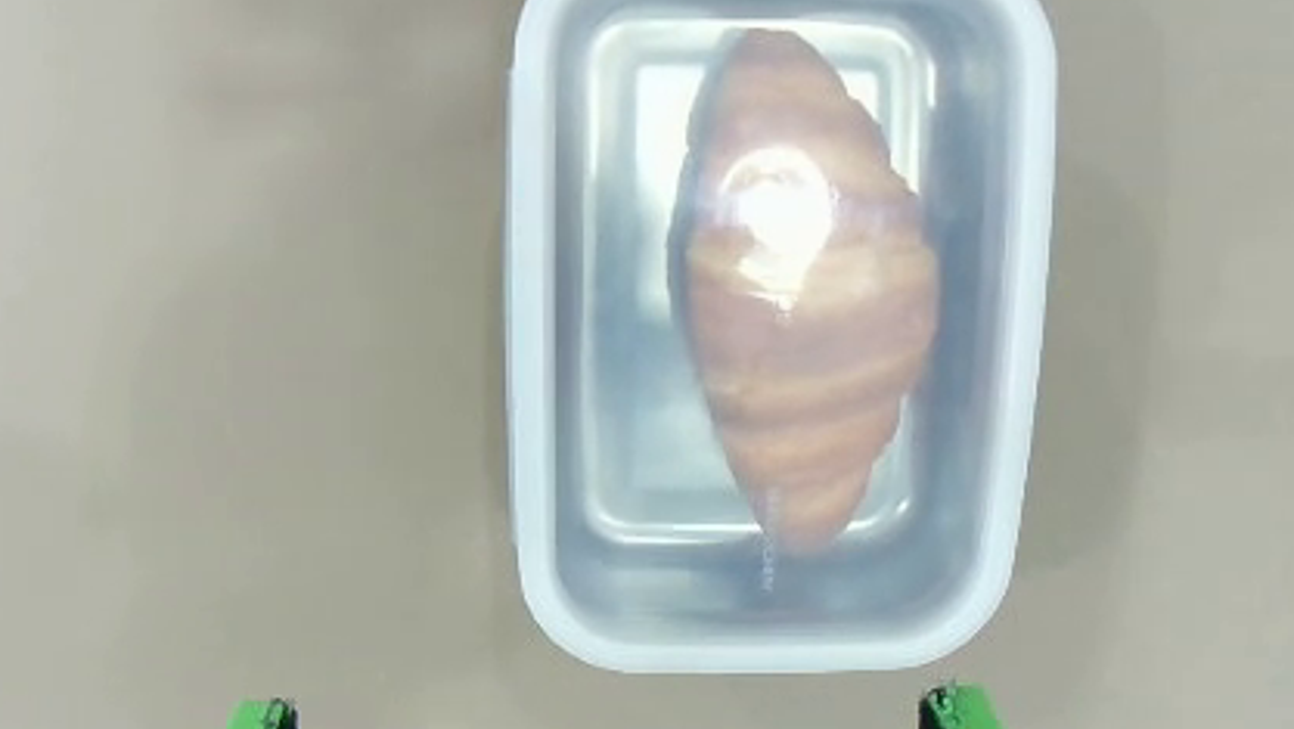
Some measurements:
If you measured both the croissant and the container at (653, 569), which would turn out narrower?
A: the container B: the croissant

B

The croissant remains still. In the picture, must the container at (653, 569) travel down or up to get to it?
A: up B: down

A

